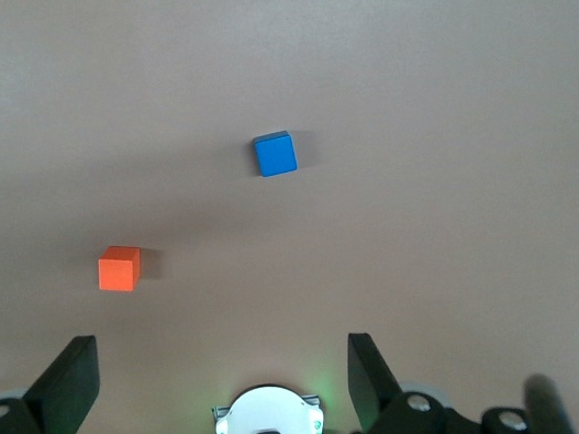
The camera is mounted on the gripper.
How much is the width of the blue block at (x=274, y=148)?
5.0 centimeters
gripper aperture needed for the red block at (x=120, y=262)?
5.8 centimeters
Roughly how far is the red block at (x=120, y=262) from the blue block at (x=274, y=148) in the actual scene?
27.6 centimeters
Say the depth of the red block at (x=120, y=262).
61.6 centimeters
